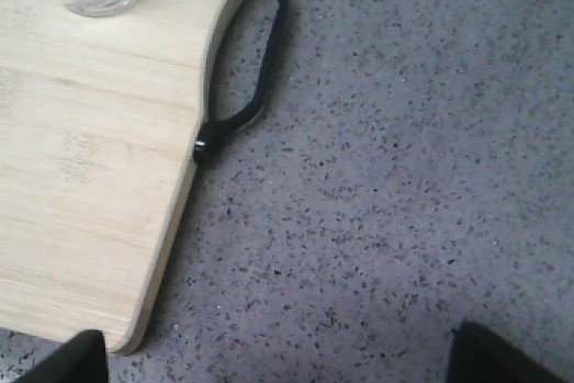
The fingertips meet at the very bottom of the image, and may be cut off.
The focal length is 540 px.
Q1. Sideways and up-down adjustment to point the claw at the black loop handle at pixel (271, 53)? Use inches.
A1. 0.2 to the left, 2.2 up

Q2. Give me the depth of the black loop handle at pixel (271, 53). Use inches. Just the number.
A2. 9.3

